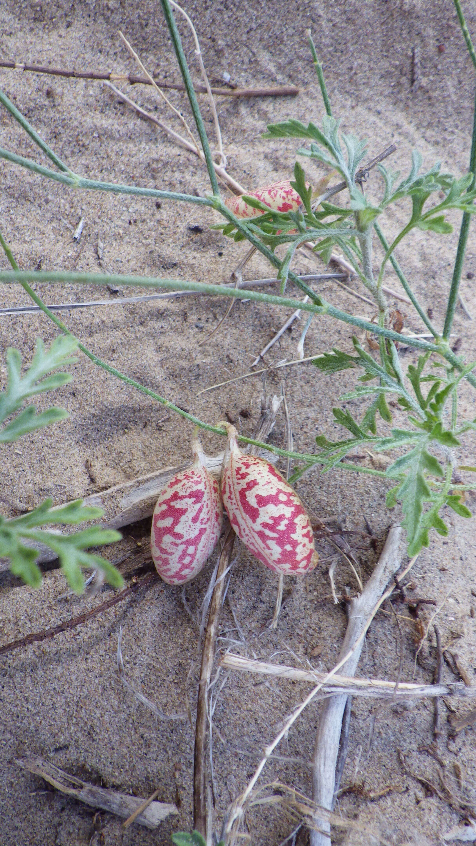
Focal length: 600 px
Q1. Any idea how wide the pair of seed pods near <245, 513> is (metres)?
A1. 0.035

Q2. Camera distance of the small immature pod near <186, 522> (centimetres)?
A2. 13.3

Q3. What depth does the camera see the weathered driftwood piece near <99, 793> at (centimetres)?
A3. 13.0

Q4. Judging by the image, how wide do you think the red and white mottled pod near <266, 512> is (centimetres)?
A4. 1.6

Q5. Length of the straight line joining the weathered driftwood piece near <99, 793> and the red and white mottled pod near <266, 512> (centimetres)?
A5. 7.2

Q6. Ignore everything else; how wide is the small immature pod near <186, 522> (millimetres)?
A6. 15

